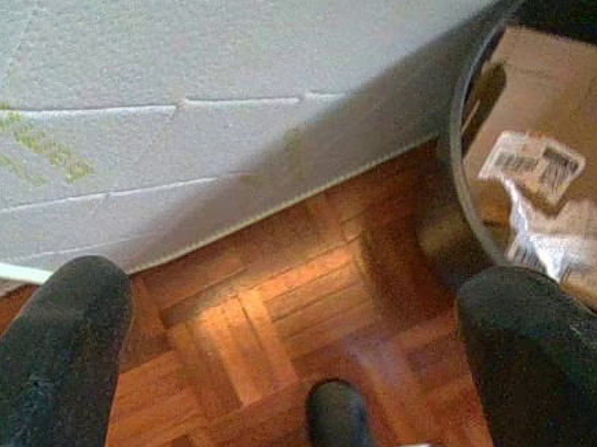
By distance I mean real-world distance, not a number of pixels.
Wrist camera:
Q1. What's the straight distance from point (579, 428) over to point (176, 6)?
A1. The actual distance between point (579, 428) and point (176, 6) is close to 0.219 metres.

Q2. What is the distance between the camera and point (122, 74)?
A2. Point (122, 74) sits 0.259 metres from the camera.

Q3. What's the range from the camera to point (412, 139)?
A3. The camera sees point (412, 139) at a depth of 0.663 metres.

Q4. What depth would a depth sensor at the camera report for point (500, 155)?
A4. The camera sees point (500, 155) at a depth of 0.533 metres.

